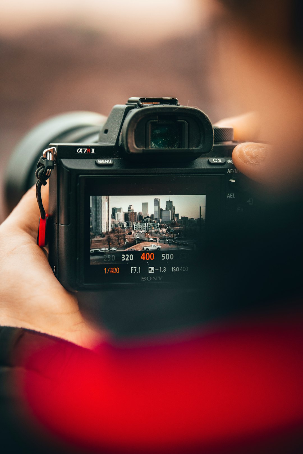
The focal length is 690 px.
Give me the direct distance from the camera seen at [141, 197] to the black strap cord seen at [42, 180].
It comes to 54 mm.
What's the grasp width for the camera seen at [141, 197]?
About 116 mm across.
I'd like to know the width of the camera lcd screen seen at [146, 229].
74 mm wide.
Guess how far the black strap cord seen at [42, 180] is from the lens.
358 mm from the camera.
